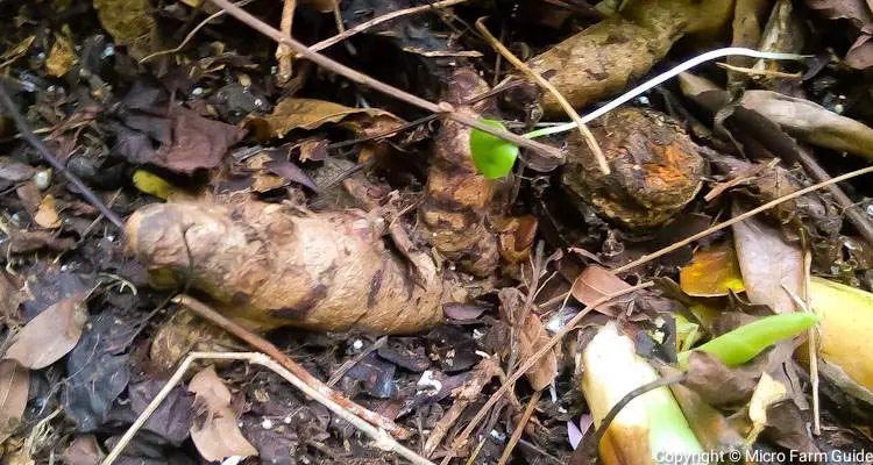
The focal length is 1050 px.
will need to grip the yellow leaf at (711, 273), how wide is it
roughly 15 mm
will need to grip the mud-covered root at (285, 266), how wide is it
roughly 32 mm
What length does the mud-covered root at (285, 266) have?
roughly 87 mm
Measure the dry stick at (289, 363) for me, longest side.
roughly 72 mm
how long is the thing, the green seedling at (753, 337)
roughly 40 mm
